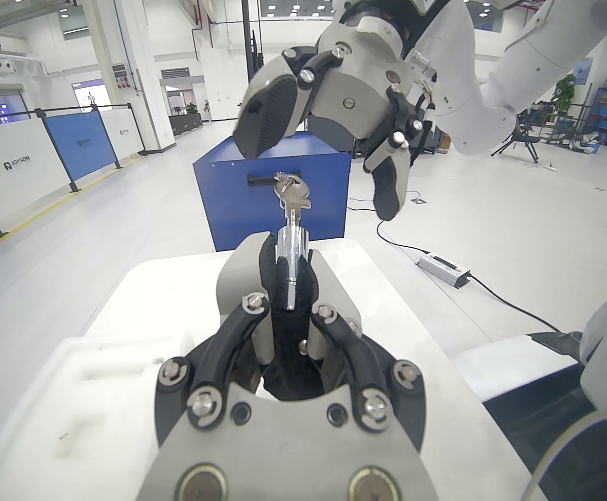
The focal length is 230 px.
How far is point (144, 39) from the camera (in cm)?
432.0
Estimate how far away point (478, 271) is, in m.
1.433
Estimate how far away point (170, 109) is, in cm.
618.1
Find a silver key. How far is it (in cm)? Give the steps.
Location: (291, 190)
Edge pixels: (279, 200), (309, 189)
Span in pixels = √((309 − 279)² + (200 − 189)²) = 32 px
Physical span ≈ 2.3 cm
Distance = focal length × physical span / span in pixels = 230 × 2.3 / 32 = 16.5 cm
